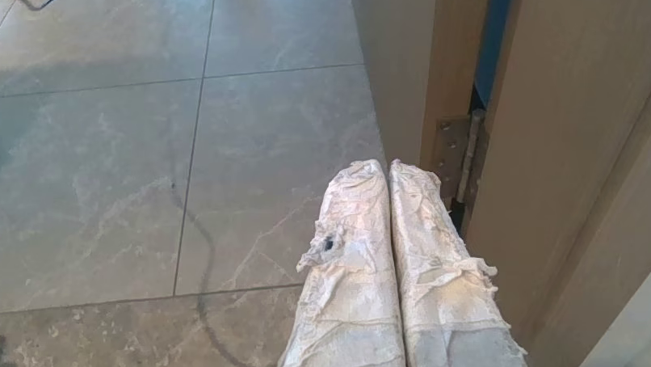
Could you tell me how far apart the spot at <563, 62> and the spot at <538, 354> really are, in inches? Answer in JSON.
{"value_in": 12.8}
Can you tell me which is farther away, the spot at <346, 23> or the spot at <33, 293>? Answer in JSON.
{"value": "spot at <346, 23>"}
Measured from the camera, is the spot at <154, 52> farther than the spot at <563, 62>? Answer in JSON.
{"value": true}
Given 20 in, is the spot at <111, 156> nearer the camera than that? Answer in JSON.
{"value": false}
Estimate depth: the spot at <539, 352>. (in inches) Answer in JSON.
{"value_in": 21.8}
Under 47 in from the camera, the spot at <538, 354>? Answer in JSON.
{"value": true}
How far from the spot at <346, 23> is the spot at <154, 52>, in inches? Answer in JSON.
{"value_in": 20.1}
